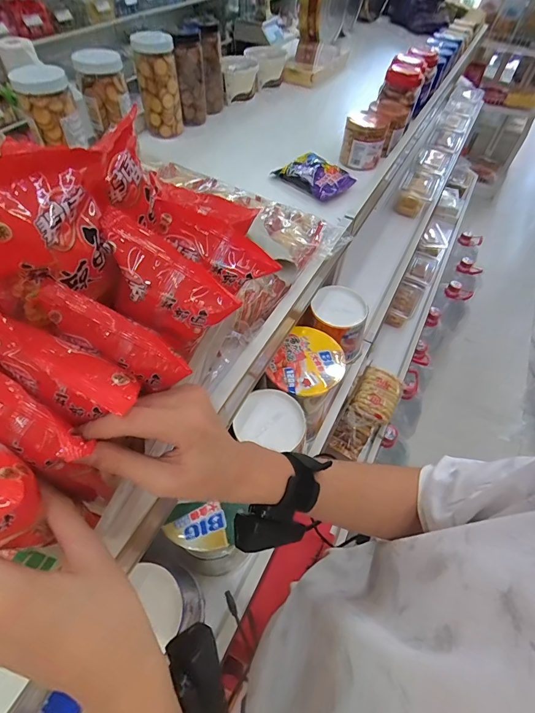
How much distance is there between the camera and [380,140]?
854 mm

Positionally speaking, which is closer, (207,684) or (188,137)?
(207,684)

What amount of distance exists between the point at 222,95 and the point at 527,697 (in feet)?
4.477

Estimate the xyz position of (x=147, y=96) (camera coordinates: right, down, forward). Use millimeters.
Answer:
(-302, -654, 910)

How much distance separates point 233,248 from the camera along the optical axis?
303mm

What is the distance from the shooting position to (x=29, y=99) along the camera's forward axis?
64.9cm

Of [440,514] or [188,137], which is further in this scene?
[188,137]

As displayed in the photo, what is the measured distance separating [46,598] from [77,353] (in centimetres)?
14.3

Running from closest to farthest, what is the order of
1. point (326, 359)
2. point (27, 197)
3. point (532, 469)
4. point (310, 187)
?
point (27, 197) < point (532, 469) < point (326, 359) < point (310, 187)

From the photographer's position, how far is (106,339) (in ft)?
0.835

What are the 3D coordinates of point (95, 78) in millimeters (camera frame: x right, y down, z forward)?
(-348, -561, 730)

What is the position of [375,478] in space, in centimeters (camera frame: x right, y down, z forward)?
(11.1, 12.6, 37.3)

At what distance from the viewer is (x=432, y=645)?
22.6cm

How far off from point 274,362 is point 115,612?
445mm

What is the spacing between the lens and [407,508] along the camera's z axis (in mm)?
373

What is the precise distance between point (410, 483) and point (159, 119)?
3.369ft

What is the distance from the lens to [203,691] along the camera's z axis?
10.06 inches

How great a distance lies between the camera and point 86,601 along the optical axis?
0.213 metres

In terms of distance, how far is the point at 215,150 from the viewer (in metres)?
1.144

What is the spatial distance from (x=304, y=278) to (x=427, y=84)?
91.0 centimetres

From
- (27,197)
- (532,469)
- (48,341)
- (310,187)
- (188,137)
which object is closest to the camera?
(27,197)

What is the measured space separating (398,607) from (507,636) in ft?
0.407

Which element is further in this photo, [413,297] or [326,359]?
[413,297]
